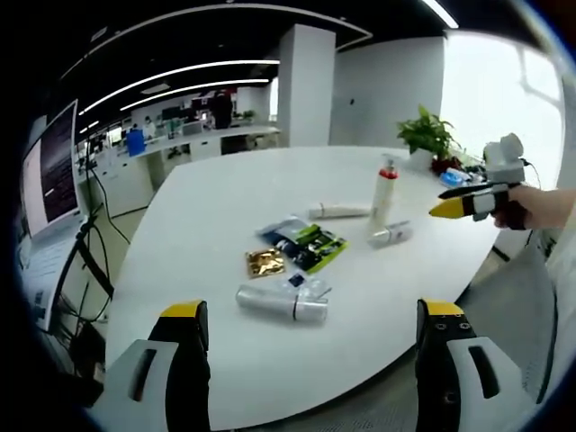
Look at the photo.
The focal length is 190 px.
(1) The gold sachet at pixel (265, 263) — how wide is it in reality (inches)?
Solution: 2.5 in
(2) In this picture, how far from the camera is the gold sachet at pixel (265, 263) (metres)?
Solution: 0.317 m
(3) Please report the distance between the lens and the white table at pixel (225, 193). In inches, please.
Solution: 21.6 in
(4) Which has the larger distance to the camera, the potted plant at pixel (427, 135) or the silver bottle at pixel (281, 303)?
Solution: The potted plant
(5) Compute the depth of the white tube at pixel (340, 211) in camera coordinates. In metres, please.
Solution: 0.446 m
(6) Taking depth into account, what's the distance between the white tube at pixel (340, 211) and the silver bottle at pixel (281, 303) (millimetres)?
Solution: 281 mm
